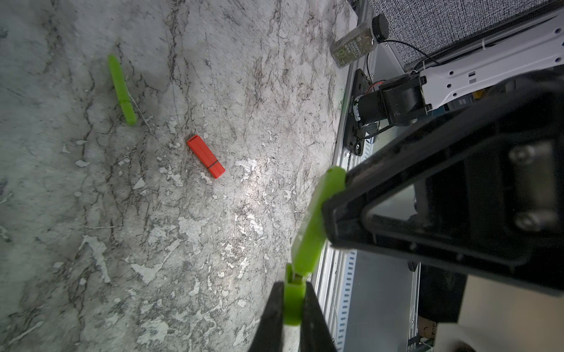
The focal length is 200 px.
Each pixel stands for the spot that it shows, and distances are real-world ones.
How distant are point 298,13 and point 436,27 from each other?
0.460 meters

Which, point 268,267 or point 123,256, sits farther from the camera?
point 268,267

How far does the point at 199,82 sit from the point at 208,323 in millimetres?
289

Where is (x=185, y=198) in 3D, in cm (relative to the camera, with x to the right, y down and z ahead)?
(-12.4, 2.2, 23.8)

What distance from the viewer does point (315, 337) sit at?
0.062m

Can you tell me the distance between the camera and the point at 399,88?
368 mm

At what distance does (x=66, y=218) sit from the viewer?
0.577 feet

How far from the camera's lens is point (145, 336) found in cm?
20.9

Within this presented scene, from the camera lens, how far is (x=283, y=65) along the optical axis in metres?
0.341

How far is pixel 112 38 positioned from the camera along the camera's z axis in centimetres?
19.9

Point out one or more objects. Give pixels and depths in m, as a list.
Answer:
- green cap [293,309]: 0.077 m

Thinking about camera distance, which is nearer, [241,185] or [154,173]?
[154,173]

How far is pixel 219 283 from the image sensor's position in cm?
26.0

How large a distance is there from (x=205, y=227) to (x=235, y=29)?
26.5 cm

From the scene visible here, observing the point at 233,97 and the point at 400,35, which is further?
the point at 400,35

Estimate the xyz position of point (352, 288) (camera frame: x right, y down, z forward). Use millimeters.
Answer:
(145, 232, 446)

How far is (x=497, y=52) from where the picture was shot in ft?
0.986

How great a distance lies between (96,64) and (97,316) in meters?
0.227
